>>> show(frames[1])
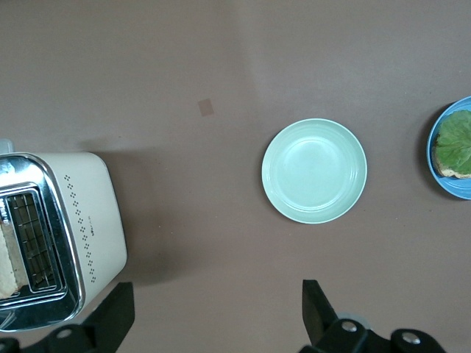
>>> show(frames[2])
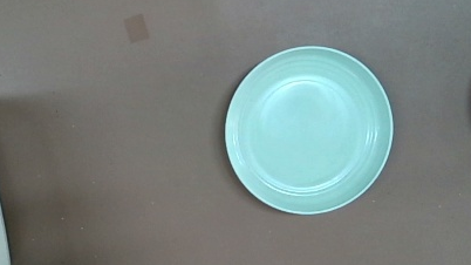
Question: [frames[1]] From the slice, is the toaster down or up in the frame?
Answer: Down.

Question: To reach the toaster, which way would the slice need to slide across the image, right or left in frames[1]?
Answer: Left.

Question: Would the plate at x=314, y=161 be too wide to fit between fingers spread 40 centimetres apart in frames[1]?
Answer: Nope.

